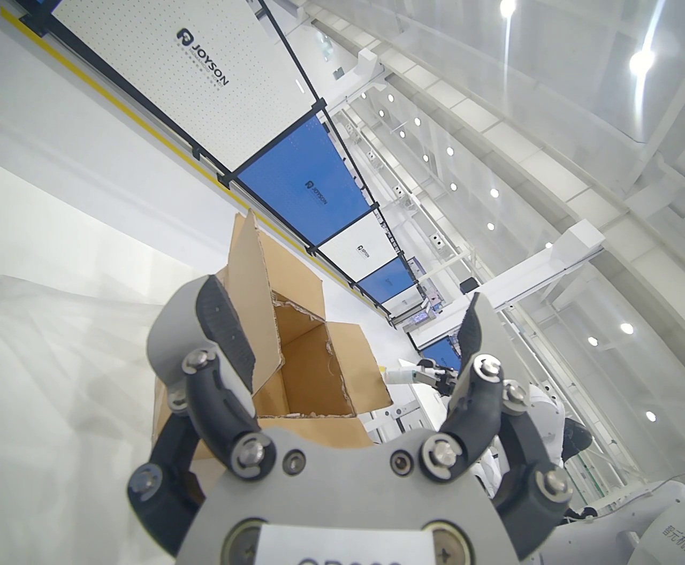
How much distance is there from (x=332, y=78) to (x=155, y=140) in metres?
6.53

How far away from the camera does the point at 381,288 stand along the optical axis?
509.2cm

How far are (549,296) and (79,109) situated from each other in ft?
26.88

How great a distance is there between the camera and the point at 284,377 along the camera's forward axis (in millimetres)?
600

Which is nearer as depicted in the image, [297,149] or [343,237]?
[297,149]

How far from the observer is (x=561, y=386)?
19.540 ft

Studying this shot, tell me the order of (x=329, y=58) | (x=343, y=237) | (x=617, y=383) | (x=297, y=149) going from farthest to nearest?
1. (x=329, y=58)
2. (x=617, y=383)
3. (x=343, y=237)
4. (x=297, y=149)

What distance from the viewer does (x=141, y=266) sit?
1.473 ft

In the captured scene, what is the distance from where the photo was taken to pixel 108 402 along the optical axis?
30.4cm

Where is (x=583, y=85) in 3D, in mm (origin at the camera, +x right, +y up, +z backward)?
(3409, 2896, -3311)

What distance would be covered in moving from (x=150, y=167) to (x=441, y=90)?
268.83 inches

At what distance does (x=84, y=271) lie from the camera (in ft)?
1.17

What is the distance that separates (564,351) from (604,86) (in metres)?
5.58

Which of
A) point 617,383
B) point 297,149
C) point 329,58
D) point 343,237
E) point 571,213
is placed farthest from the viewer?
point 329,58

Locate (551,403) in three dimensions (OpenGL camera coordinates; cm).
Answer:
(38.1, -22.7, -46.1)

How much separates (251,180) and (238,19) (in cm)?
123.0

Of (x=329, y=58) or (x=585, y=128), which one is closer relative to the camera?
(x=585, y=128)

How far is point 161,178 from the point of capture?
1.62 m

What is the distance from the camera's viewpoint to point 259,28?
5.302 ft

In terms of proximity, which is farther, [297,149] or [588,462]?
[588,462]

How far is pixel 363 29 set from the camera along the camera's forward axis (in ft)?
22.13

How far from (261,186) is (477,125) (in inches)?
205.35

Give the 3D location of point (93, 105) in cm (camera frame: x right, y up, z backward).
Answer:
(-152.0, 106.1, -137.4)
